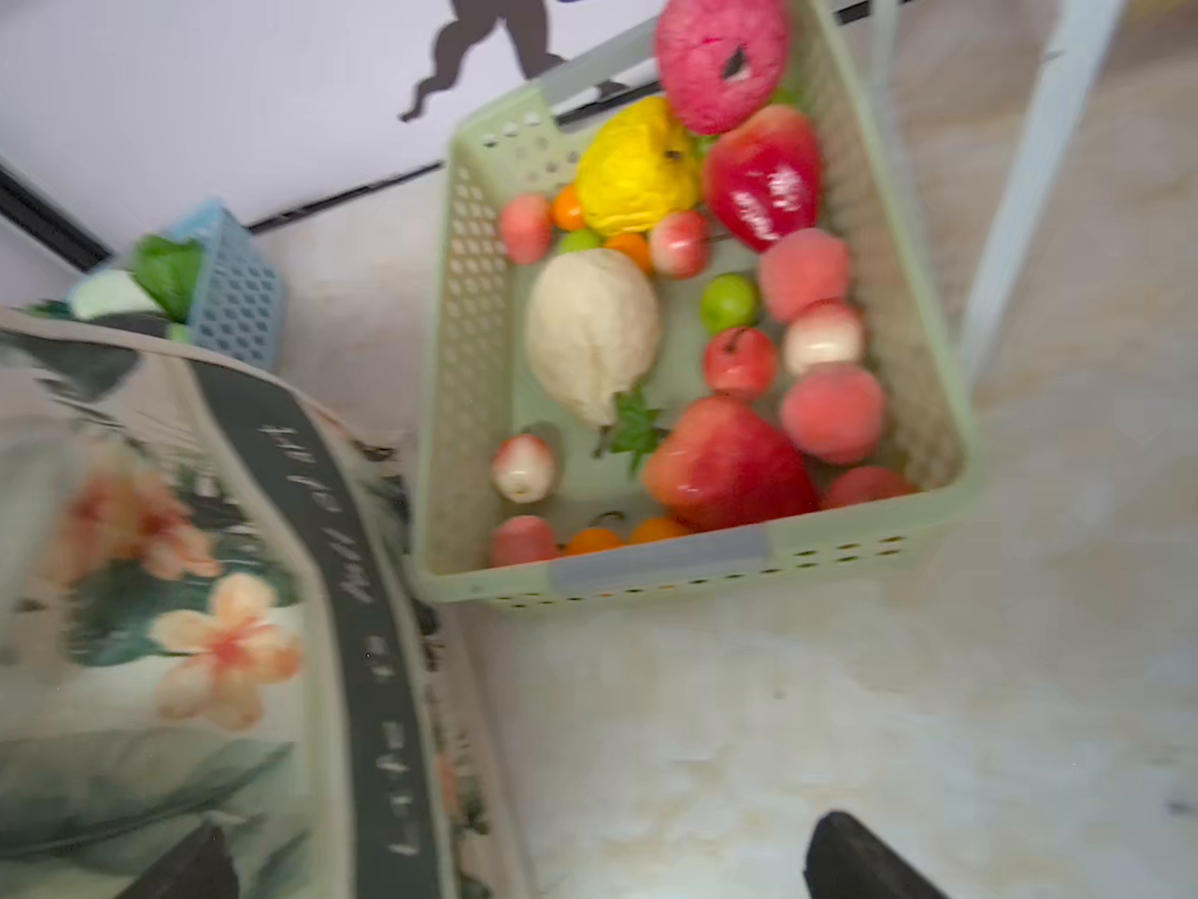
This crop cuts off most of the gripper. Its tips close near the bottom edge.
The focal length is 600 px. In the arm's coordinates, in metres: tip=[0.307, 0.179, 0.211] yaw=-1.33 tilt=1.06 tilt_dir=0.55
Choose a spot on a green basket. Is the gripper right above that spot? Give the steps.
Green basket: at (512, 150)
Spot straight below the gripper: (739, 859)
Error right in the image ≈ -0.056 m
Error up in the image ≈ 0.374 m
Image right, in the arm's axes = (cos(yaw), sin(yaw)) = (cos(-1.33), sin(-1.33)) = (0.238, -0.971)
Image up, in the arm's axes = (-sin(yaw), cos(yaw)) = (0.971, 0.238)
Move = error right · image right + error up · image up = -0.056 · (0.238, -0.971) + 0.374 · (0.971, 0.238) = (0.350, 0.143) m
New position = tip + move = (0.307, 0.179) + (0.350, 0.143) = (0.657, 0.322) m
Length of the move = √(0.350² + 0.143²) = 0.378 m
Lined up (within 0.02 m)? 0.378 ≥ 0.02, so no
